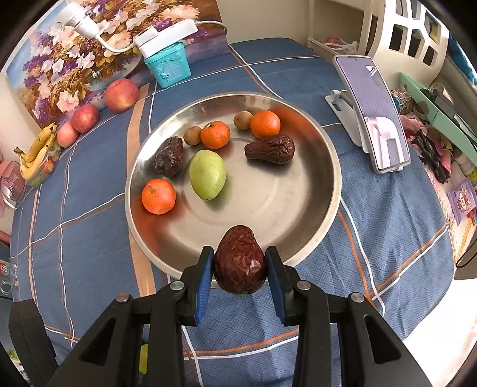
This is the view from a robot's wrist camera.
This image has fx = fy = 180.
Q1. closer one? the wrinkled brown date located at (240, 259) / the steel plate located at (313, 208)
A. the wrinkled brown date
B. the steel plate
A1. A

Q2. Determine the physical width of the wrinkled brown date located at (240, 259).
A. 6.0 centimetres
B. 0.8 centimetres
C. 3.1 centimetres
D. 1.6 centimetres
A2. C

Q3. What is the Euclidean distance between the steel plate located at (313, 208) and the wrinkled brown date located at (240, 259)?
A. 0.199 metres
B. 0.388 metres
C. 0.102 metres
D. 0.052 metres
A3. C

